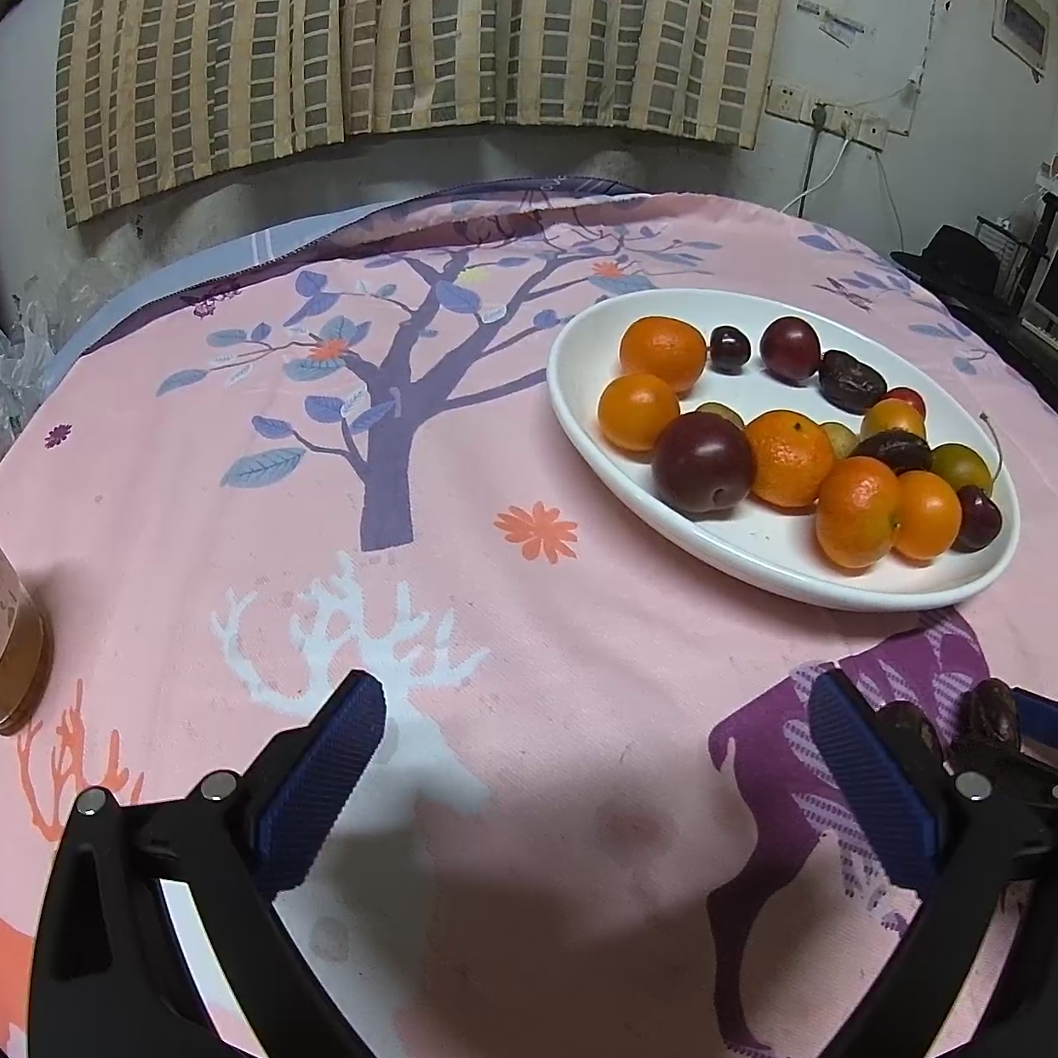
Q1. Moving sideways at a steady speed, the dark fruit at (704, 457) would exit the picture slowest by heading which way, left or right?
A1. Left

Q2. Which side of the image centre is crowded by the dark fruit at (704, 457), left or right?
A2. Right

